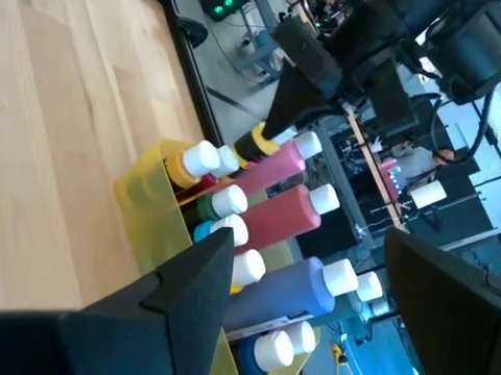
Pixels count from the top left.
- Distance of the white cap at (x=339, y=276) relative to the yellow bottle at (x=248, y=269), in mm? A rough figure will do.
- 77 millimeters
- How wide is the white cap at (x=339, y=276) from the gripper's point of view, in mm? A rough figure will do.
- 28 millimeters
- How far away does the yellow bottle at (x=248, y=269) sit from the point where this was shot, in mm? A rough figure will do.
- 280 millimeters
